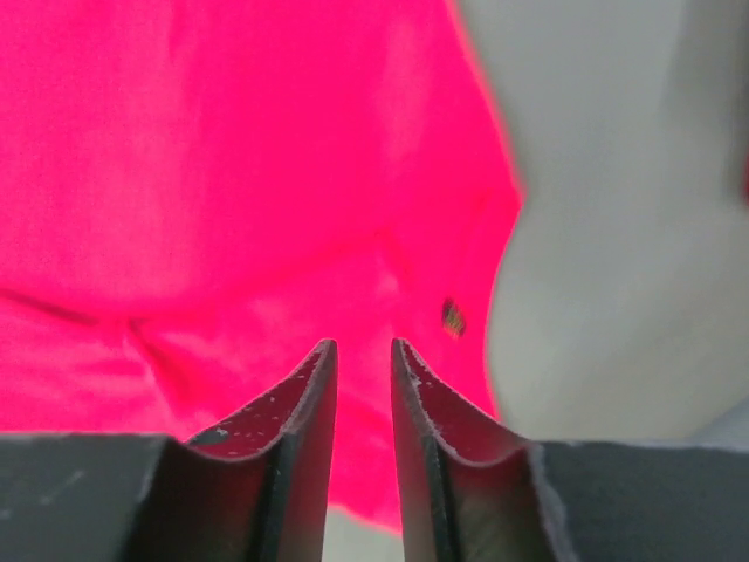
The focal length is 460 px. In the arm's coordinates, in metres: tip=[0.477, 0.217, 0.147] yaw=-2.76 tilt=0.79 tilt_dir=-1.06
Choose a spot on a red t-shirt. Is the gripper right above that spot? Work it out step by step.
Red t-shirt: pixel (234, 176)
Going straight down, the gripper lands at: (392, 300)
Gap right in the picture ≈ -0.094 m
Gap up in the picture ≈ 0.072 m
Picture right, in the arm's axes = (cos(yaw), sin(yaw)) = (cos(-2.76), sin(-2.76)) = (-0.928, -0.372)
Picture up, in the arm's axes = (-sin(yaw), cos(yaw)) = (0.372, -0.928)
Move = gap right · picture right + gap up · picture up = -0.094 · (-0.928, -0.372) + 0.072 · (0.372, -0.928) = (0.114, -0.032) m
Target = tip + move = (0.477, 0.217) + (0.114, -0.032) = (0.591, 0.185) m
Distance to move = √(0.114² + (-0.032)²) = 0.118 m
Lined up (within 0.02 m)? 0.118 ≥ 0.02, so no
